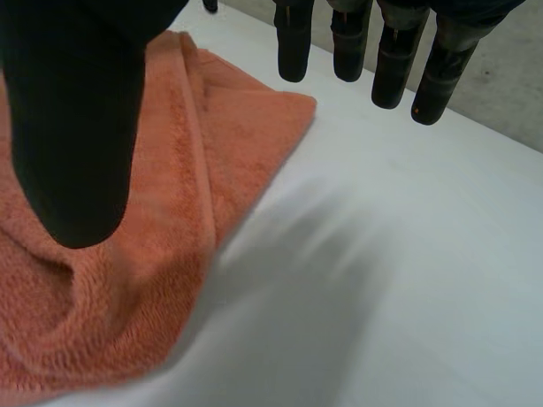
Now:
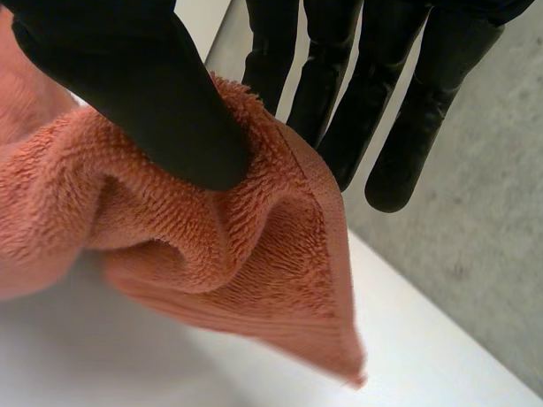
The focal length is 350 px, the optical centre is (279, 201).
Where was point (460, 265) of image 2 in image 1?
[485, 68]
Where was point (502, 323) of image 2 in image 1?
[534, 111]
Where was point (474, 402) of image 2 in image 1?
[515, 177]
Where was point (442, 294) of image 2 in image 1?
[471, 103]
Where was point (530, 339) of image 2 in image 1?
out of view
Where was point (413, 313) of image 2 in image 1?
[446, 123]
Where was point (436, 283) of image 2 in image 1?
[463, 94]
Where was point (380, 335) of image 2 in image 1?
[420, 140]
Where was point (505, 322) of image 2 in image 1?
[537, 109]
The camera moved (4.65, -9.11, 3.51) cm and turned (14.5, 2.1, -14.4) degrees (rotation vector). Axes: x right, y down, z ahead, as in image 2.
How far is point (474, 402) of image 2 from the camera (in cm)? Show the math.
Same point in image 1: (515, 177)
Lens distortion: small
Without the rotation = (515, 177) rotated by (-14.5, -2.1, 14.4) degrees = (492, 324)
Disparity in y = 324 - 402 = -78 px
Pixels from centre = 324 - 201 = 123 px
Depth = (focal length · move down - pixels from centre · move ahead) / disparity = (350 · (-9.11) - 123 · 3.51) / (-78) = (-3188.5 - 431.73) / (-78) = -3620.23 / (-78) = 46.4 cm
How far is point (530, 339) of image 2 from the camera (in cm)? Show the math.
Same point in image 1: out of view, so can't triangulate
Depth ≈ 53.4 cm
